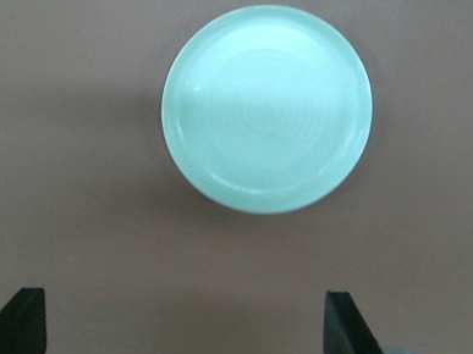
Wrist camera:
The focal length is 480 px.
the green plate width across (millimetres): 189
